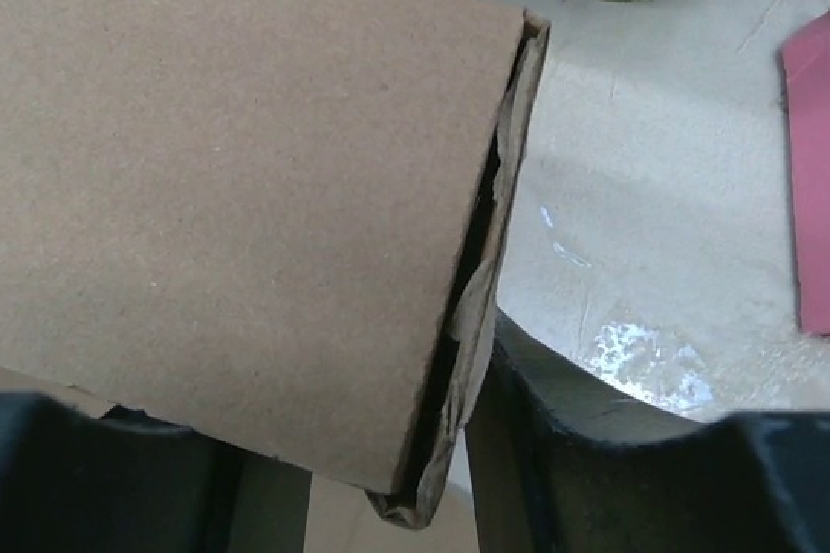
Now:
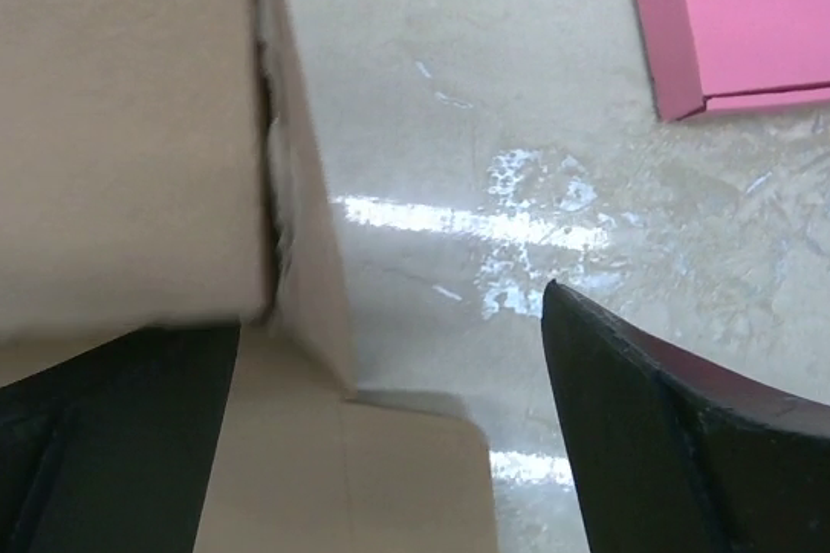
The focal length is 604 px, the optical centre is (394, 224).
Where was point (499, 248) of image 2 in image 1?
hidden
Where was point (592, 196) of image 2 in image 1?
[707, 397]
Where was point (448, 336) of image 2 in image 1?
hidden
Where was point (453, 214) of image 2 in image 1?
hidden
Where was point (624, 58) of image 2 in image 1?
[768, 253]
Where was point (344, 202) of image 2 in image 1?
hidden
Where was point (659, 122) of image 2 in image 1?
[799, 333]
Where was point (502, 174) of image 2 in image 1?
[609, 347]
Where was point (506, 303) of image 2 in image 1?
hidden
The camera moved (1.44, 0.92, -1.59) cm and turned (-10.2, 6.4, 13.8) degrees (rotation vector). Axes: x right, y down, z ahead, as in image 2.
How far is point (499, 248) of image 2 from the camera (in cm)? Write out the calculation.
Match in image 1: hidden, so can't triangulate
Depth by eye ≈ 26.2 cm
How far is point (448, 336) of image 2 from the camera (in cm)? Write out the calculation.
Match in image 1: hidden, so can't triangulate
Depth by eye ≈ 25.7 cm
